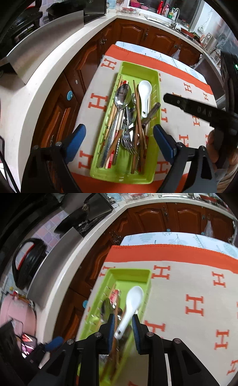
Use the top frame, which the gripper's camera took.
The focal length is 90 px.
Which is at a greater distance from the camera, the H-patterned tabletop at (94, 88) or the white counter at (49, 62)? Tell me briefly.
The H-patterned tabletop lies farther out.

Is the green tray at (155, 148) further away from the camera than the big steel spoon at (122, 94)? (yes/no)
no

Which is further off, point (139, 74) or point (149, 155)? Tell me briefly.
Point (139, 74), by depth.

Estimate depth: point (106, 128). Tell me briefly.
The depth is 7.6 inches.

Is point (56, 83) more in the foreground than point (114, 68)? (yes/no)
yes

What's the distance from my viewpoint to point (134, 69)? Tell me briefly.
It's about 10.7 inches away.

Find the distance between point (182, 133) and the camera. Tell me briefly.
Maybe 8.5 inches.

